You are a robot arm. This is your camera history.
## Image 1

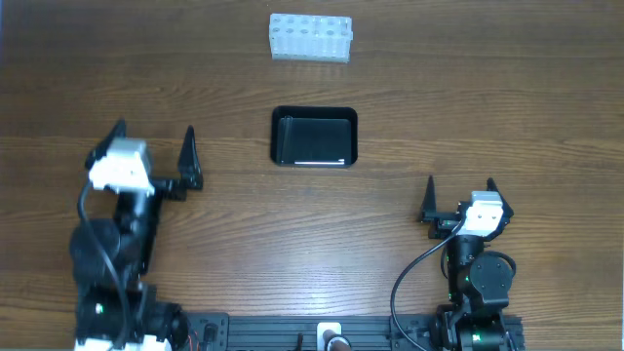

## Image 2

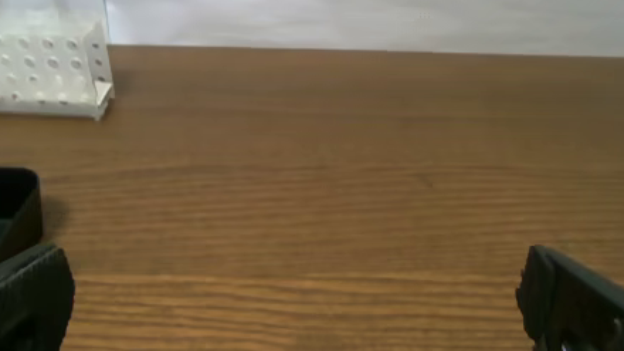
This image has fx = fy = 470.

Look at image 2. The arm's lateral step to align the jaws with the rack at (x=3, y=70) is 29.7 cm left.
